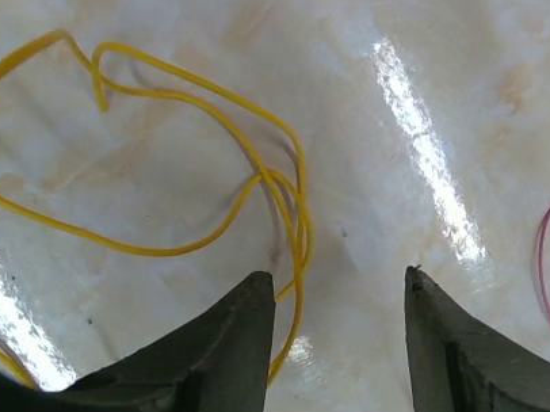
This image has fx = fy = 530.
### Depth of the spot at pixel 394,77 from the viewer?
Roughly 6.5 inches

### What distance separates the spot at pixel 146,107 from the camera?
Roughly 6.2 inches

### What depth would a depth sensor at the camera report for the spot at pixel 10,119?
Roughly 6.0 inches

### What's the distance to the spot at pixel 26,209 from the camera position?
Roughly 6.2 inches

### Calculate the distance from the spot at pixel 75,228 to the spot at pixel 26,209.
Roughly 0.5 inches

